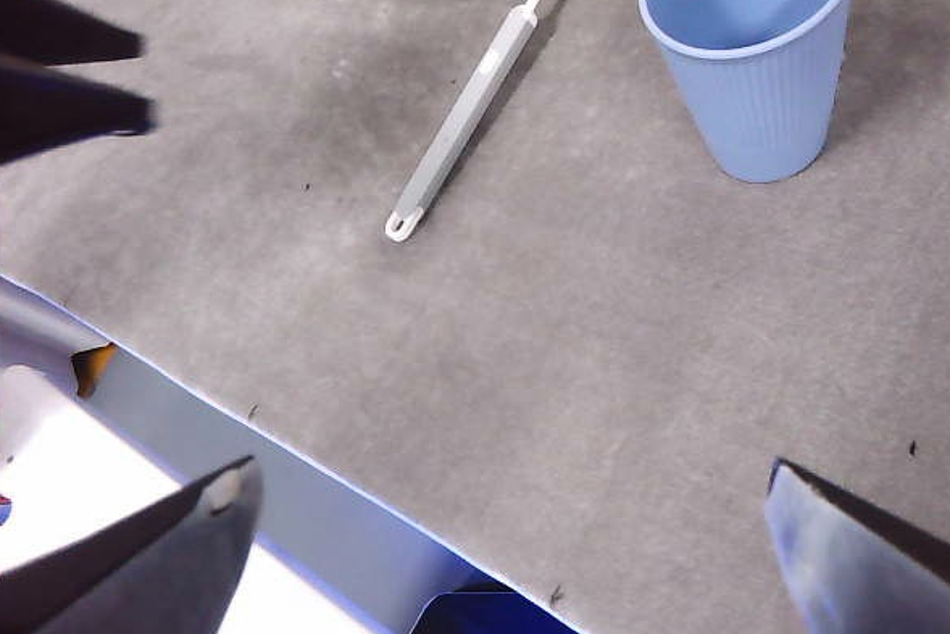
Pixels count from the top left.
1. Is the arm lined up on the brush at x=466, y=120, give or take 0.8 inches?
No
2. How far must I translate sideways so my jaws align with the cup at x=757, y=63? (in inches) Leave out the unit. Positive means right.
3.5
3. vertical offset, wrist-cam image, gripper line to the cup at x=757, y=63
(in inches) Leave out the unit. Count up as positive.
2.7
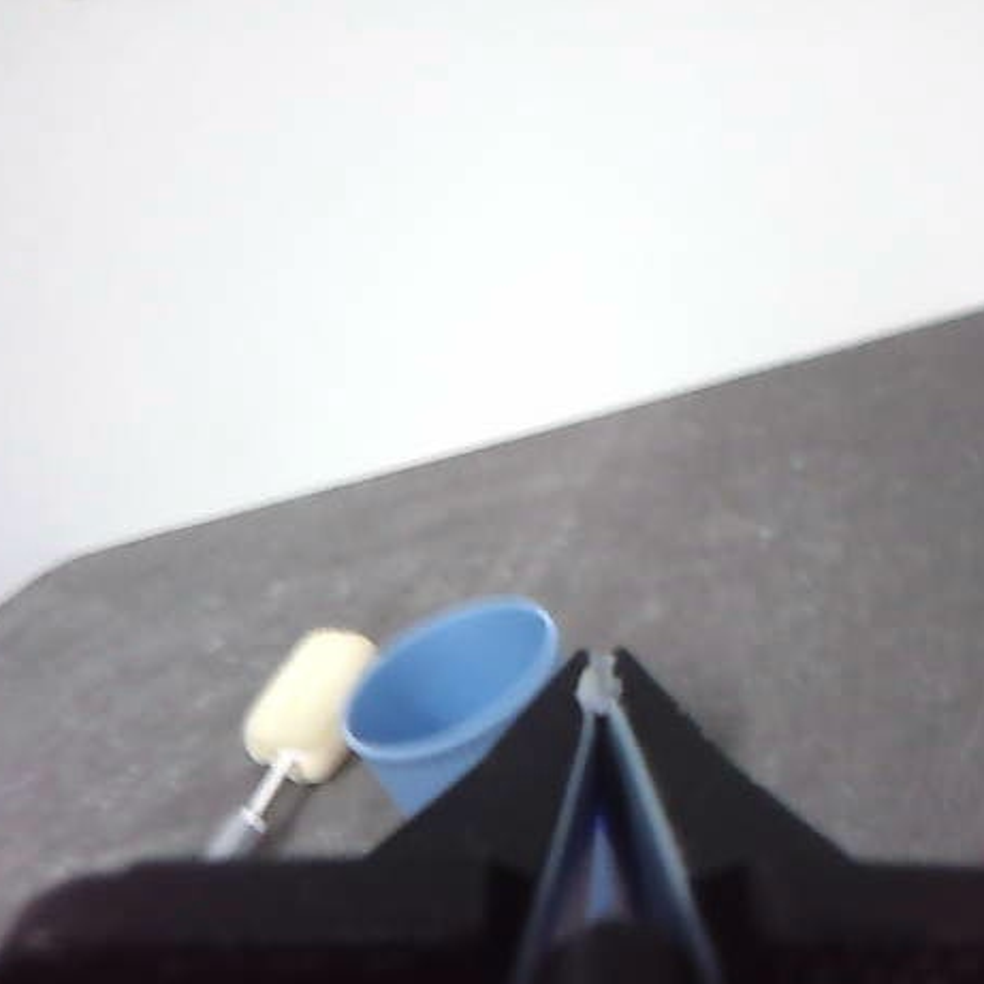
4. How far must I translate sideways so my jaws align with the cup at x=449, y=694? (in inches) Leave out the unit. Count right as positive.
-2.3
5. vertical offset, wrist-cam image, gripper line to the cup at x=449, y=694
(in inches) Leave out the unit. Positive means up.
-5.6
